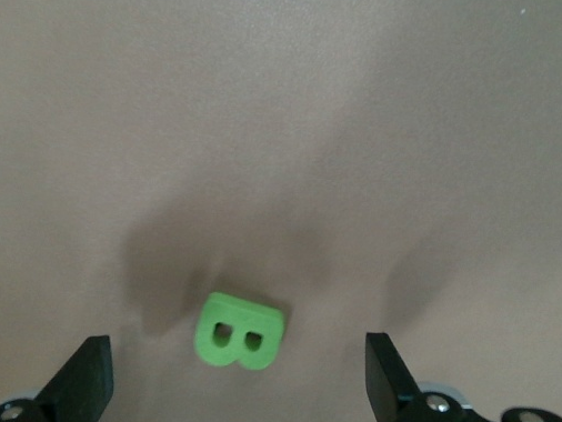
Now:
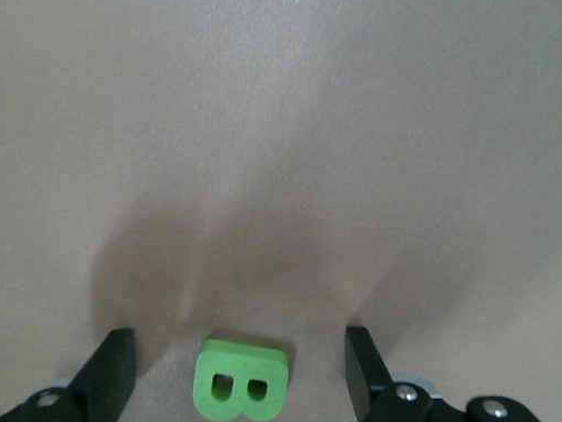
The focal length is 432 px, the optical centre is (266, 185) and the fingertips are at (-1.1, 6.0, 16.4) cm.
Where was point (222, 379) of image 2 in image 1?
[223, 328]
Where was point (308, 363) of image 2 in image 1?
[302, 323]
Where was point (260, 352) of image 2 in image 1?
[260, 309]
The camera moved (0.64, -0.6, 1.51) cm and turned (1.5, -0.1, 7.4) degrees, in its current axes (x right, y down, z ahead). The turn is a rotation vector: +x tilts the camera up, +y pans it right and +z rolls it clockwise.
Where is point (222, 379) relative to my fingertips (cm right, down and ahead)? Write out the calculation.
Match in image 1: (223, 328)
Lens distortion: small
Without the rotation = (223, 328) rotated by (-1.5, 0.1, -7.4) degrees = (243, 345)
Disparity in y = 345 - 379 = -34 px
Pixels from centre = 345 - 185 = 160 px
Depth = (focal length * move down - pixels from centre * move ahead) / disparity = (432 * (-0.6) - 160 * 1.51) / (-34) = (-259.2 - 241.6) / (-34) = -500.8 / (-34) = 14.7 cm
Right of the camera = (x - centre x) * depth / focal length = (222 - 266) * 14.7 / 432 = -1.5 cm
Down from the camera = (y - centre y) * depth / focal length = (379 - 185) * 14.7 / 432 = 6.6 cm
Offset = (right, down, depth) - fingertips = (-1.5, 6.6, 14.7) - (-1.1, 6.0, 16.4) = (-0.4, 0.6, -1.7) cm
Between the fingers? yes
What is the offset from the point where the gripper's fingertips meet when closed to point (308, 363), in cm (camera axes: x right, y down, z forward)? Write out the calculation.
Match in image 1: (302, 323)
Lens distortion: small
Without the rotation = (302, 323) rotated by (-1.5, 0.1, -7.4) degrees = (321, 330)
Disparity in y = 330 - 363 = -33 px
Pixels from centre = 330 - 185 = 145 px
Depth = (focal length * move down - pixels from centre * move ahead) / disparity = (432 * (-0.6) - 145 * 1.51) / (-33) = (-259.2 - 218.95) / (-33) = -478.15 / (-33) = 14.5 cm
Right of the camera = (x - centre x) * depth / focal length = (308 - 266) * 14.5 / 432 = 1.4 cm
Down from the camera = (y - centre y) * depth / focal length = (363 - 185) * 14.5 / 432 = 6.0 cm
Offset = (right, down, depth) - fingertips = (1.4, 6.0, 14.5) - (-1.1, 6.0, 16.4) = (2.5, 0.0, -1.9) cm
Between the fingers? maybe
